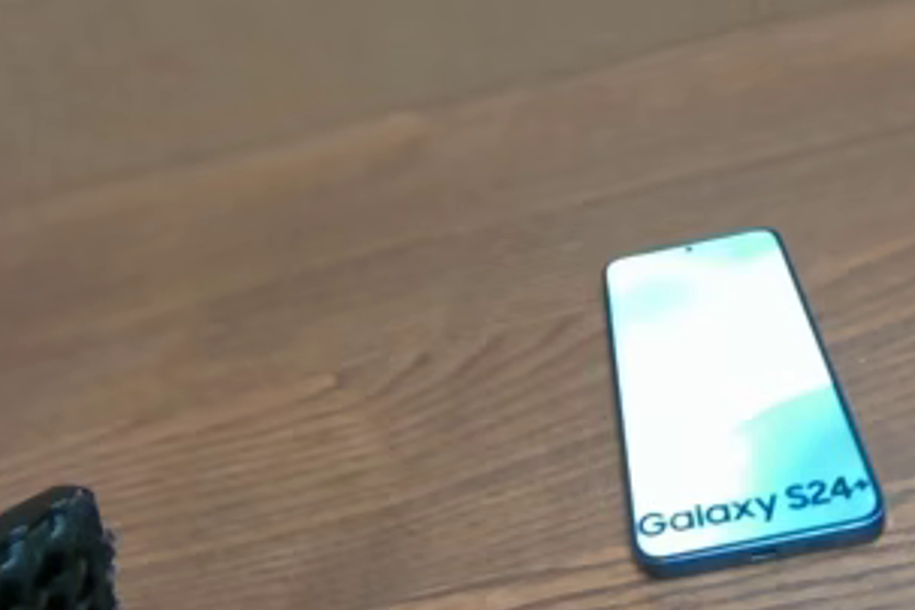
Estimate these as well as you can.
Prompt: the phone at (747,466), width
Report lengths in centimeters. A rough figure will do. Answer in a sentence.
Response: Width-wise, the phone at (747,466) comes in at 8 cm.

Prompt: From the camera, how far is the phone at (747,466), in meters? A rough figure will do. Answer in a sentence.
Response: The phone at (747,466) sits 0.31 m from the camera.

